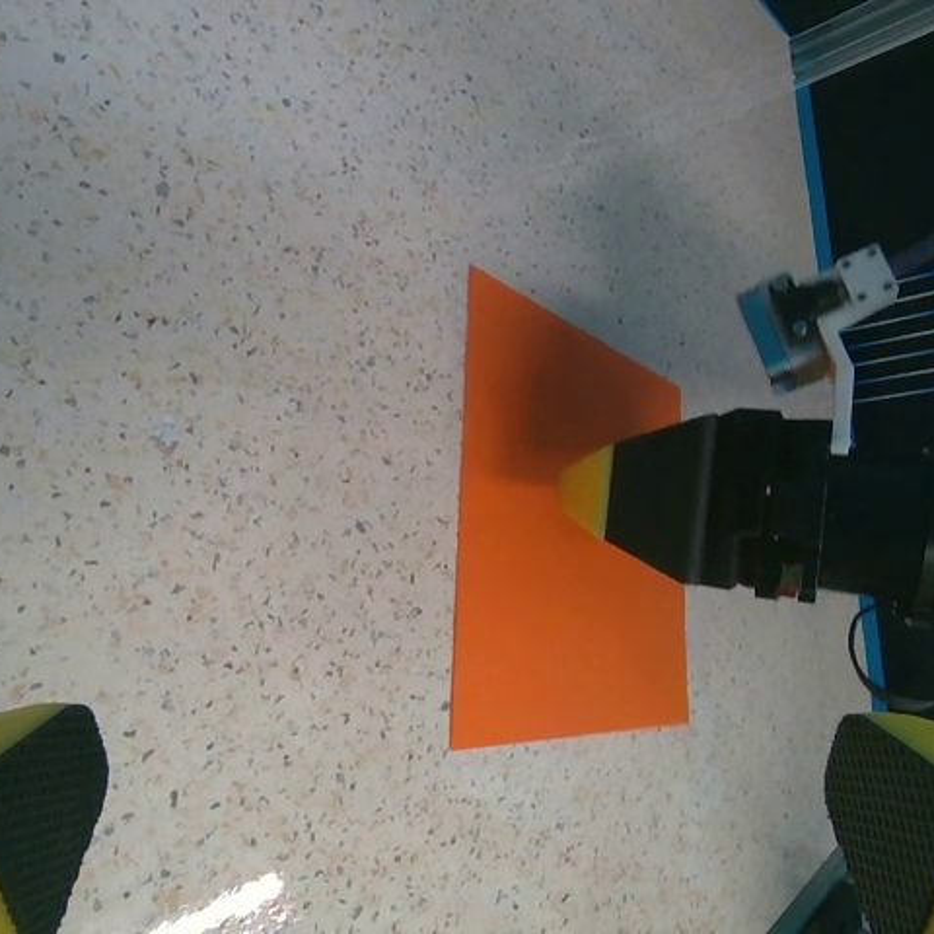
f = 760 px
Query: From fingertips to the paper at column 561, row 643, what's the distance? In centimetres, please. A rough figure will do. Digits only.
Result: 25
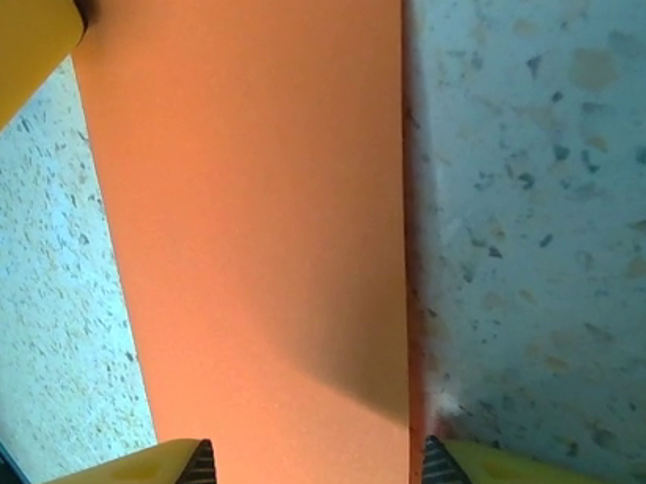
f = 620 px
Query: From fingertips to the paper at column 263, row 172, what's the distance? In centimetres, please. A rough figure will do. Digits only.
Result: 5
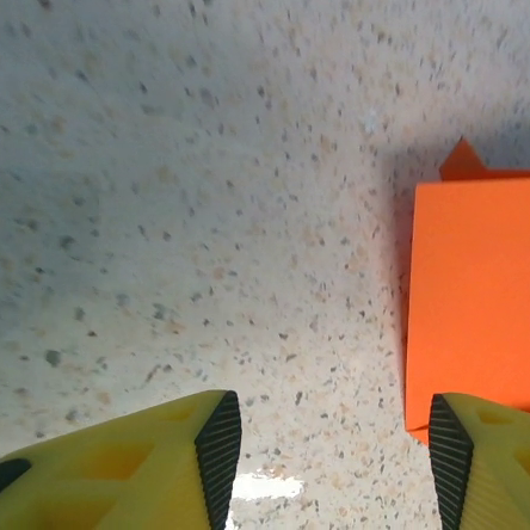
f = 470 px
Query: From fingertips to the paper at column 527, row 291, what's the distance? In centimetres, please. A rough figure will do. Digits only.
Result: 11
